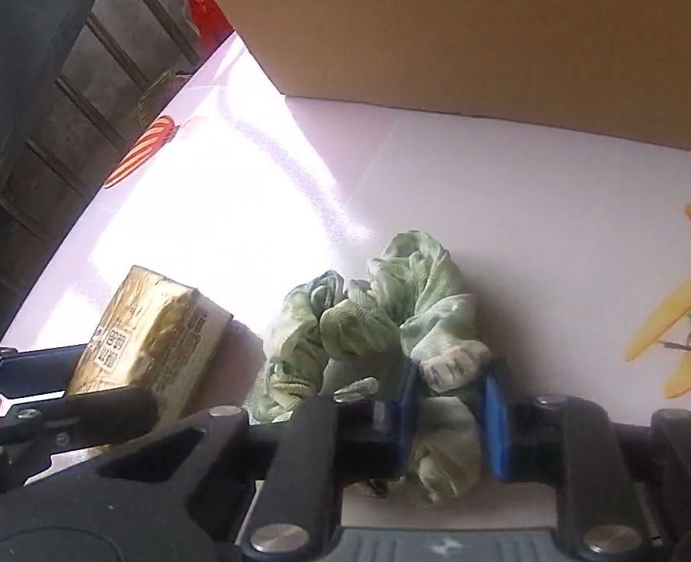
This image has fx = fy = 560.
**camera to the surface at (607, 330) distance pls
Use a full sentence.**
The camera sees the surface at (607, 330) at a depth of 7.3 inches.

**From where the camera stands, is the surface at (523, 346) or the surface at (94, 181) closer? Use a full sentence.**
Of the surface at (523, 346) and the surface at (94, 181), nearest the camera position is the surface at (523, 346).

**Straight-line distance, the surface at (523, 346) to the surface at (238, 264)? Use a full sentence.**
The Euclidean distance from the surface at (523, 346) to the surface at (238, 264) measures 5.9 inches.

